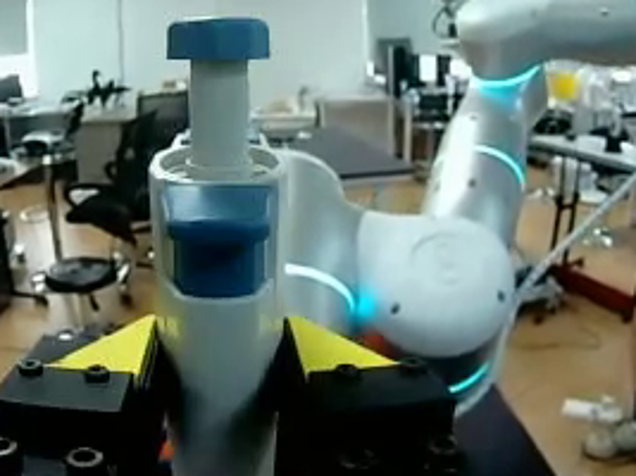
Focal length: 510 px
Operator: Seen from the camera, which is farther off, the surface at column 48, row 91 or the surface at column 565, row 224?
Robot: the surface at column 48, row 91
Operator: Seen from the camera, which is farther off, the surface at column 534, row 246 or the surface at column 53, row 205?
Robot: the surface at column 534, row 246
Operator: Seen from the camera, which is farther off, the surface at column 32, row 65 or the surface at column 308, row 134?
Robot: the surface at column 32, row 65
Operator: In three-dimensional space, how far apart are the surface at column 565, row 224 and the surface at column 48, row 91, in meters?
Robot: approx. 5.17 m
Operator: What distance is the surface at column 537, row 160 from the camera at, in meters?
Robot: approx. 5.25 m
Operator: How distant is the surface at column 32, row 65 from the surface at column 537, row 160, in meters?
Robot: approx. 5.72 m
